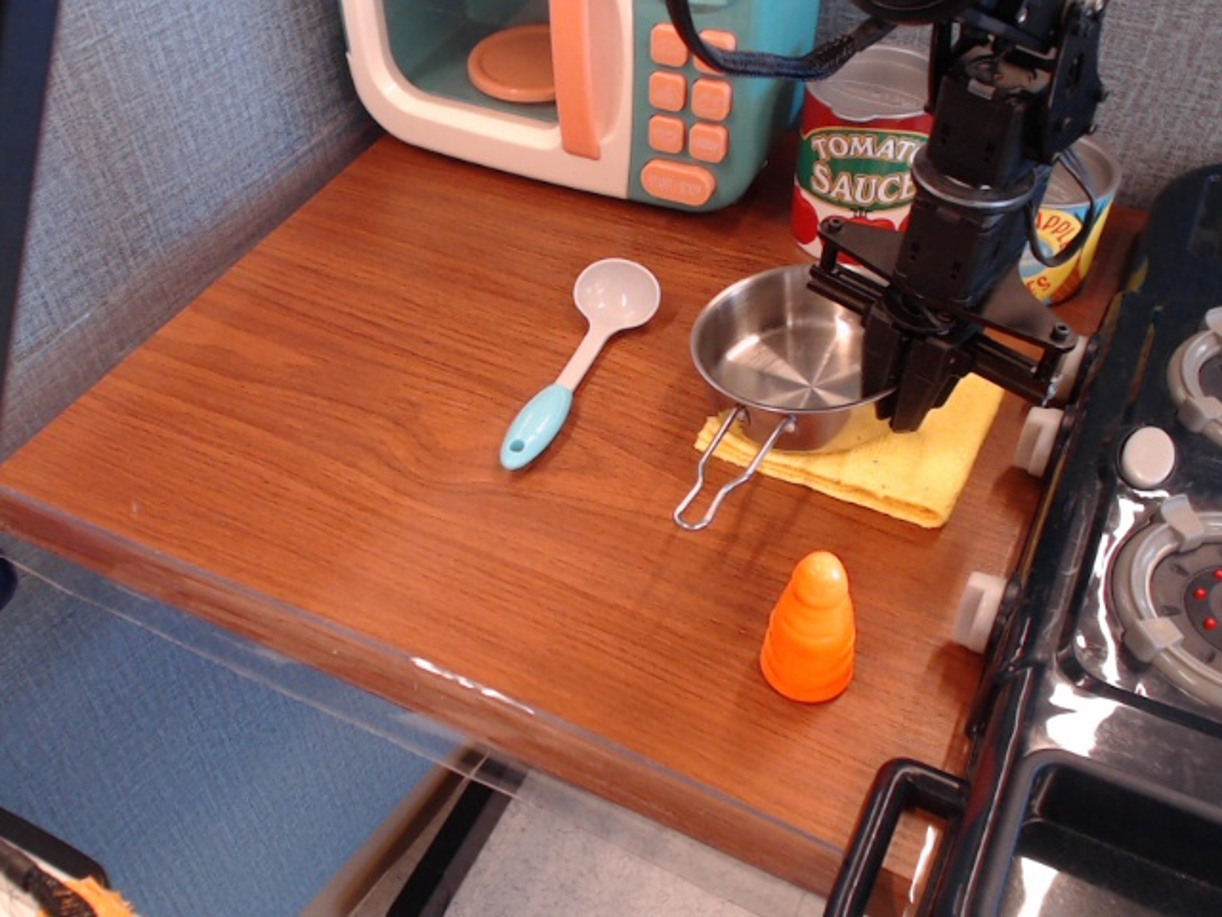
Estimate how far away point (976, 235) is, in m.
0.389
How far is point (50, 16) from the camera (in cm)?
13.6
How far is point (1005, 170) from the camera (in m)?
0.372
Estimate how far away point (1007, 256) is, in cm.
41.8
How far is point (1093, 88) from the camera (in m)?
0.369
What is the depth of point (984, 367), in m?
0.423
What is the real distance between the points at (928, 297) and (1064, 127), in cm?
7.2
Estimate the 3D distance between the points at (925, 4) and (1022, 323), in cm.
15.2
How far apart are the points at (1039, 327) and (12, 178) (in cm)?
34.2
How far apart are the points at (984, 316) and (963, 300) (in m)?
0.009
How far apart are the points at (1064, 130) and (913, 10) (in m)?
0.108
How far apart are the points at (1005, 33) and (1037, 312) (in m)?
0.121
